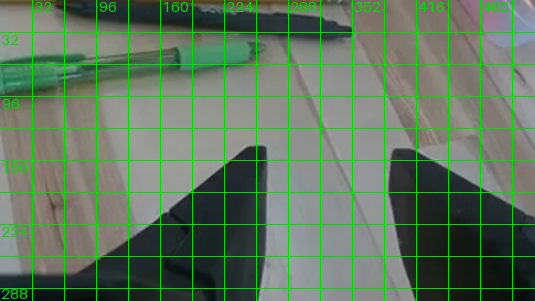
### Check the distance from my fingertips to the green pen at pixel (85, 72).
approx. 5.6 inches

